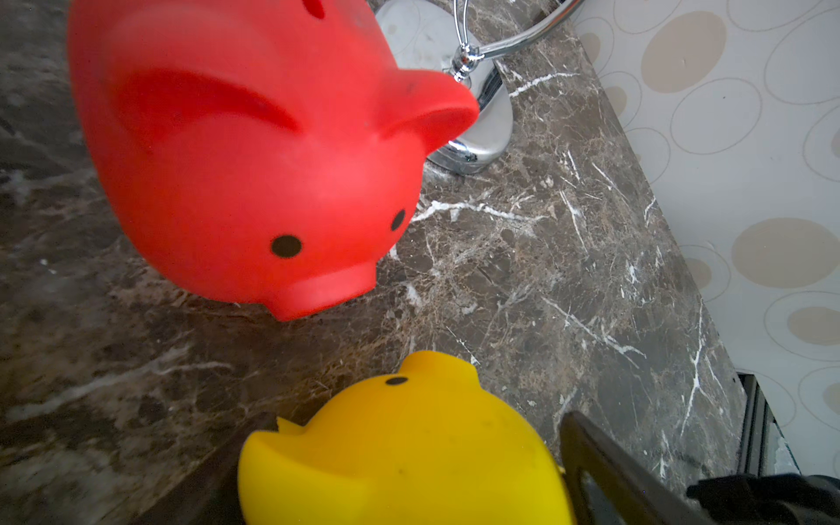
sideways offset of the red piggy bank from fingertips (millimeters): left 36
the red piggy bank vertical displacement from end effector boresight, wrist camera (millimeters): up 78
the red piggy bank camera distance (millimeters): 63
